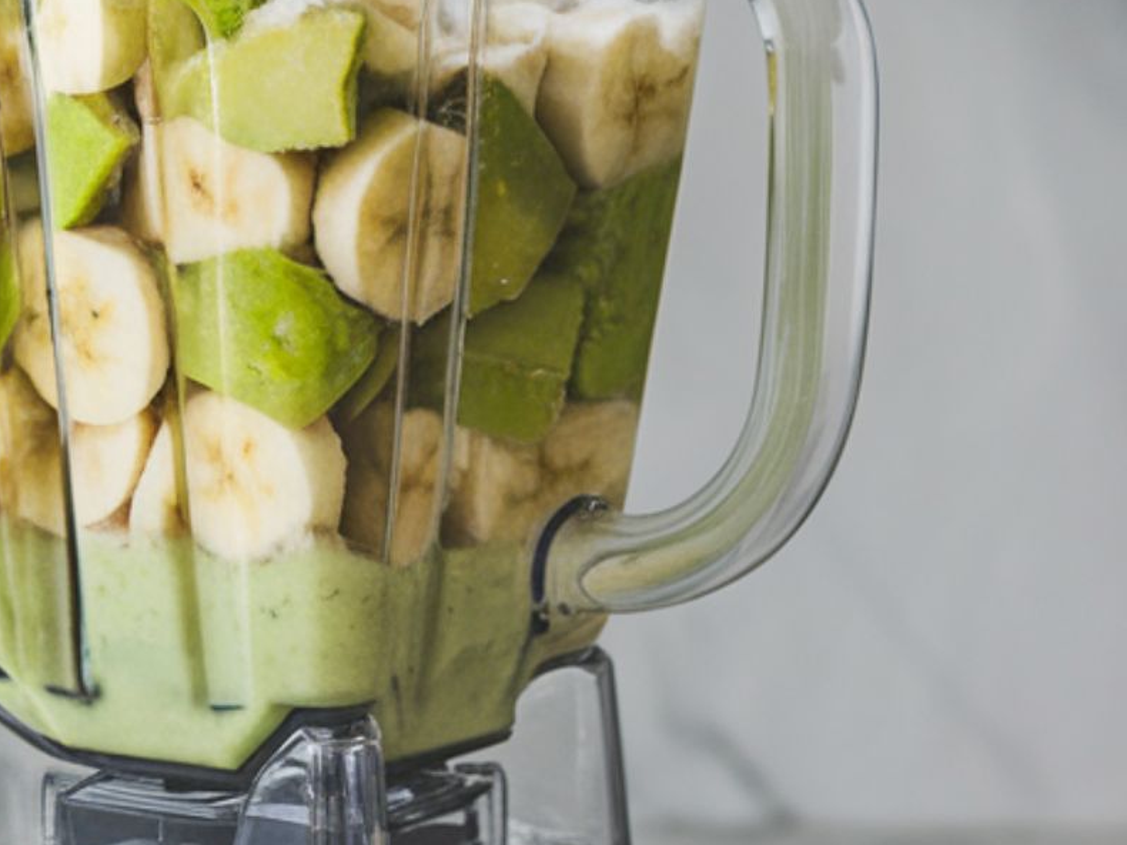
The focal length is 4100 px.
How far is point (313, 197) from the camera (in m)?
0.669
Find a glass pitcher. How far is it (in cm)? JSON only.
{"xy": [308, 181], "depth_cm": 66.9}
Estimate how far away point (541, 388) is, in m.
0.706
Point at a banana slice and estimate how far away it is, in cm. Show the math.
Location: (390, 211)
Edge pixels: (391, 320), (400, 109)
Size in the image = sqrt((400 - 391)**2 + (320 - 109)**2) = 211 px
Physical size ~ 3.4 cm
Distance = focal length * physical size / size in the image = 4100 * 3.4 / 211 = 66.1 cm
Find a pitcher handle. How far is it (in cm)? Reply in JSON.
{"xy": [793, 246], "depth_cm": 69.4}
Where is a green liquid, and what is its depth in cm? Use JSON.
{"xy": [227, 634], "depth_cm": 69.0}
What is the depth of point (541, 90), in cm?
68.6
